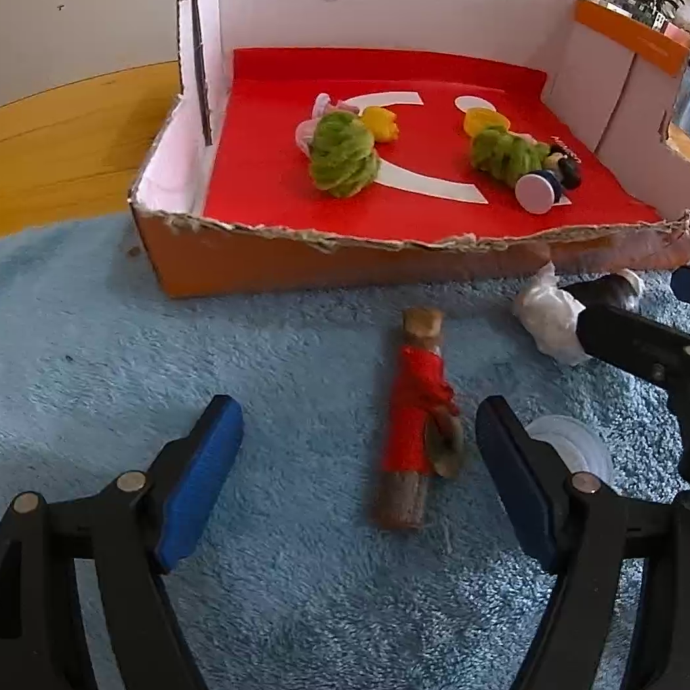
Operator: Which side should I shove the pale blue cloth at x=35, y=359 from, right or left, so it slides out of the frame across the more distant side edge?
Robot: left
Operator: If the camera swivels sideways, in which direction, left or right, does the pale blue cloth at x=35, y=359 get centred before it is lost?
Robot: left
